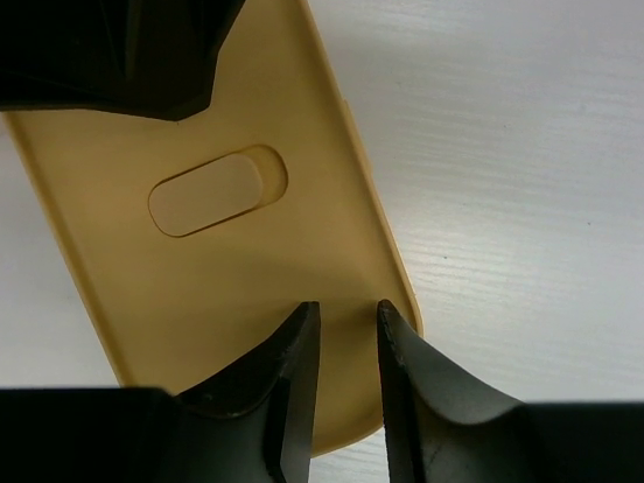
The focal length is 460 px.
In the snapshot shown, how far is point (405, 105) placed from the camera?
0.596 feet

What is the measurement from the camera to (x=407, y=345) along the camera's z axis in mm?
101

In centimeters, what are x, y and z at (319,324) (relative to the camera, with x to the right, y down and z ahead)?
(-0.1, 2.6, 13.9)

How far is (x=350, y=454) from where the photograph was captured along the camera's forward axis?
0.200 m

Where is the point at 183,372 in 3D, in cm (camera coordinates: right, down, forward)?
(-4.6, 4.4, 15.2)

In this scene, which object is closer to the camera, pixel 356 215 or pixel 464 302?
pixel 356 215

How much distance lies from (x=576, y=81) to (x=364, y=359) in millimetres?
137

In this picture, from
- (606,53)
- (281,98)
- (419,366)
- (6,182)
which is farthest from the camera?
(6,182)

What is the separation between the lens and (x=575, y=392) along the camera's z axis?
0.626ft

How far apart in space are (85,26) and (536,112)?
0.158 m

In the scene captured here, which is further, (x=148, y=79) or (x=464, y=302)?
(x=464, y=302)

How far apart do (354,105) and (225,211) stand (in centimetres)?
7.3

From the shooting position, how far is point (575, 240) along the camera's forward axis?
183mm

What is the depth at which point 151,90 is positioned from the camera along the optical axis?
0.114 m

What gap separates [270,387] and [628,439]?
0.059m

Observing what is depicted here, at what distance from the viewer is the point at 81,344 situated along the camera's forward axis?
0.202m

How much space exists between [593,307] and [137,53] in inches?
7.47

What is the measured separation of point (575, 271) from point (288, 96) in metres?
0.137

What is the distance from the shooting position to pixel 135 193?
14.6cm

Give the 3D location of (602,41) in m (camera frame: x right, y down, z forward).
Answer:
(0.110, -0.078, 0.174)

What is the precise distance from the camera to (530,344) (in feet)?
0.622

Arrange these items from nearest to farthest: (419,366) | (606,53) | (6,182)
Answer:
(419,366)
(606,53)
(6,182)
